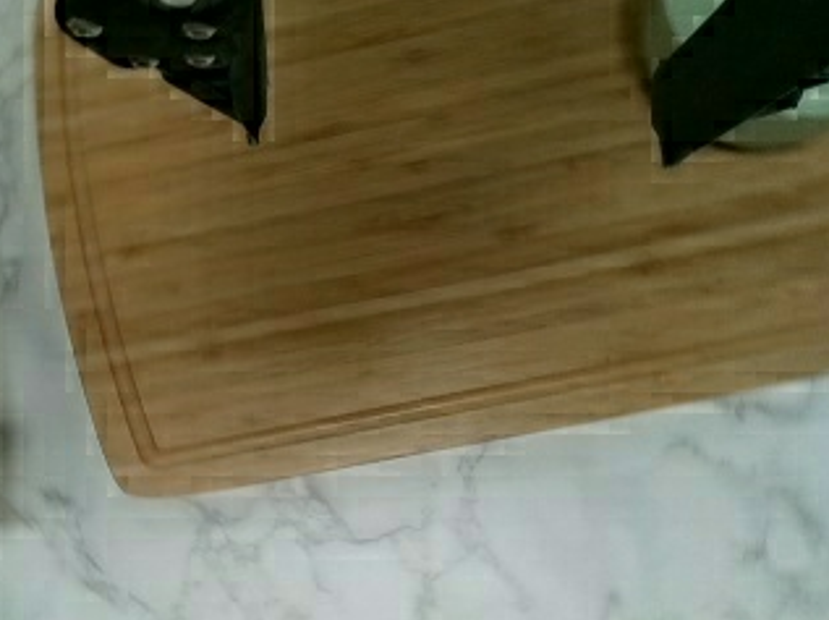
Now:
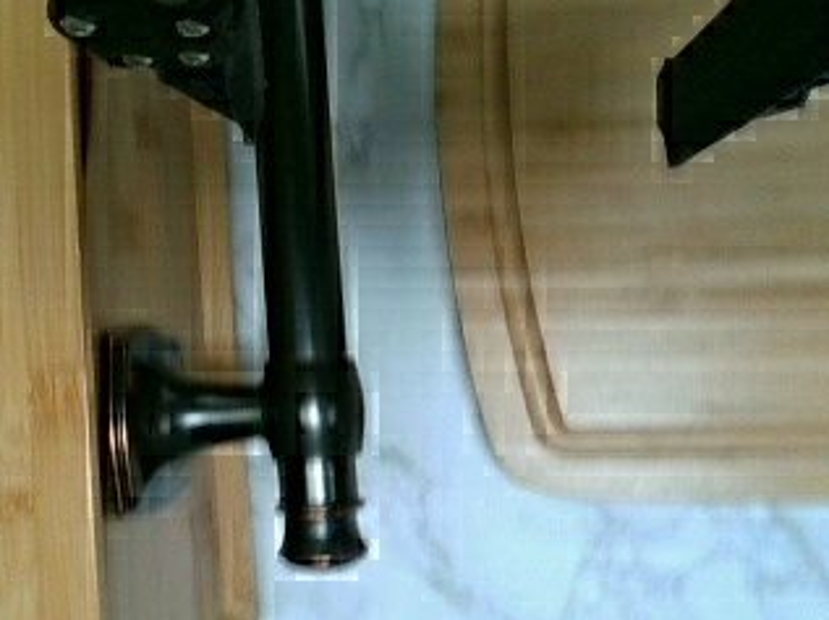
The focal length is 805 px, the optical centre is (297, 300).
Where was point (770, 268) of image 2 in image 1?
[271, 323]
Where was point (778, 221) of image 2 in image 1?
[273, 293]
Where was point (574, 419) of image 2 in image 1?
[162, 442]
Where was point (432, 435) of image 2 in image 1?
[80, 475]
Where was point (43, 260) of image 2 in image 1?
out of view
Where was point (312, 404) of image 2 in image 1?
out of view
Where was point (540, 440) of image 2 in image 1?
[142, 460]
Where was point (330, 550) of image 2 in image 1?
out of view
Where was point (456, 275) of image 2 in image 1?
[76, 356]
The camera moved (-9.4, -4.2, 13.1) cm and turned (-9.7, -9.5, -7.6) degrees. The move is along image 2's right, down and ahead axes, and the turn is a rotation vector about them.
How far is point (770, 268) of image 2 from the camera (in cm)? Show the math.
Match in image 1: (271, 323)
Lens distortion: small
Without the rotation = (271, 323) rotated by (9.7, 9.5, 7.6) degrees = (412, 191)
Disparity in x = 412 − 770 = -358 px
Pixels from centre = 412 − 297 = 115 px
Depth = (focal length × move right − pixels from centre × move ahead) ÷ disparity = (805 × (-9.4) − 115 × 13.1) ÷ (-358) = (-7567 − 1506.5) ÷ (-358) = -9073.5 ÷ (-358) = 25.3 cm
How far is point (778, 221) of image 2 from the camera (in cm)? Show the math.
Match in image 1: (273, 293)
Lens distortion: small
Without the rotation = (273, 293) rotated by (9.7, 9.5, 7.6) degrees = (418, 160)
Disparity in x = 418 − 778 = -360 px
Pixels from centre = 418 − 297 = 121 px
Depth = (focal length × move right − pixels from centre × move ahead) ÷ disparity = (805 × (-9.4) − 121 × 13.1) ÷ (-360) = (-7567 − 1585.1) ÷ (-360) = -9152.1 ÷ (-360) = 25.4 cm
